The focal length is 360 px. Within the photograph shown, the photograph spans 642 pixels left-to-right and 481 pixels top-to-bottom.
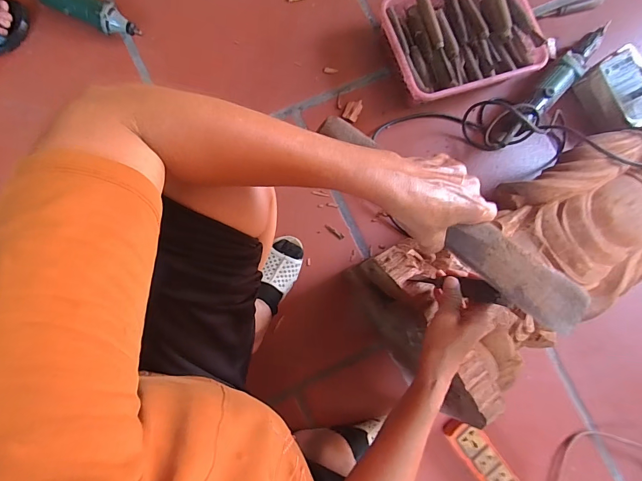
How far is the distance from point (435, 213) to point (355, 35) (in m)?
0.676

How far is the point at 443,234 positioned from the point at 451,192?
46mm

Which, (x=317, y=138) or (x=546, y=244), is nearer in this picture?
(x=317, y=138)

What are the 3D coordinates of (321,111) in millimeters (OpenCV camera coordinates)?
(-4, -276, 800)

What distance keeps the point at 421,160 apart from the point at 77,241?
0.286 m

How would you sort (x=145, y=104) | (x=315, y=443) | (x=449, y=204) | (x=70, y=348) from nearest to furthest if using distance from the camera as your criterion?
(x=70, y=348) → (x=145, y=104) → (x=449, y=204) → (x=315, y=443)

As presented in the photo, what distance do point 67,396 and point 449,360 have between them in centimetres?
40.2

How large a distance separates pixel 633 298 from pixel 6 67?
1428mm

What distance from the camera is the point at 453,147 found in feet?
2.723

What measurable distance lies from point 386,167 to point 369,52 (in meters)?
0.656

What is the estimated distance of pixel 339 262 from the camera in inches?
29.23

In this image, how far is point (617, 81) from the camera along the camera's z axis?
871 millimetres

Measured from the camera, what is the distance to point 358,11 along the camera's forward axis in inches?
33.51

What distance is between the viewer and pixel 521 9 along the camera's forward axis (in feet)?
2.721

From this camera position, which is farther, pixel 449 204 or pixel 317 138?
pixel 449 204

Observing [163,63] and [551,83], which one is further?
[551,83]

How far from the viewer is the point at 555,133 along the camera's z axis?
909 mm

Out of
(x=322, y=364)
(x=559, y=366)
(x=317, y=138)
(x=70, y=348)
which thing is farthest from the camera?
(x=559, y=366)

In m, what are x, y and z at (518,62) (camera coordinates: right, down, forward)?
(0.419, -0.380, 0.851)

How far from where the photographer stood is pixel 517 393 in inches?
31.43

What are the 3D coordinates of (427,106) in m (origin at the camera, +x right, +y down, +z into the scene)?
(0.224, -0.290, 0.833)

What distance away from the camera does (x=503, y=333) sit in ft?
1.818

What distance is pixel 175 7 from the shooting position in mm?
752
